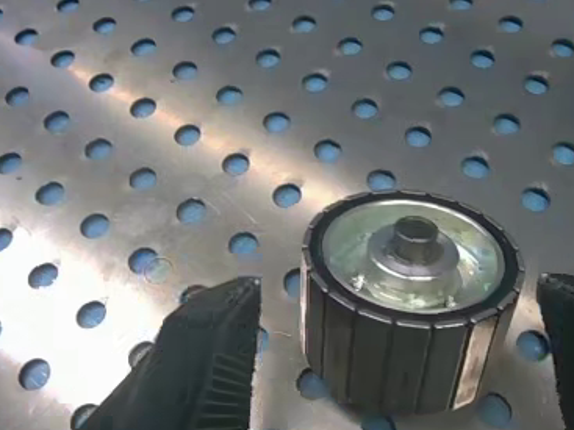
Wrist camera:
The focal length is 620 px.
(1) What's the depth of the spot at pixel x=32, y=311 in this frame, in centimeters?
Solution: about 13.5 cm
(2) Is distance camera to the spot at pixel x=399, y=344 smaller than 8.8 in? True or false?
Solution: true
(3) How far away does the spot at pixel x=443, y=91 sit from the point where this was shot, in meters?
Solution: about 0.161 m
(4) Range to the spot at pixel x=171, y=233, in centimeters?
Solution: about 14.3 cm
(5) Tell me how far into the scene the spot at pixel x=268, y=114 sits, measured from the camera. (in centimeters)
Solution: about 16.0 cm
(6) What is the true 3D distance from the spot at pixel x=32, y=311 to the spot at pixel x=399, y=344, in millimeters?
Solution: about 84 mm
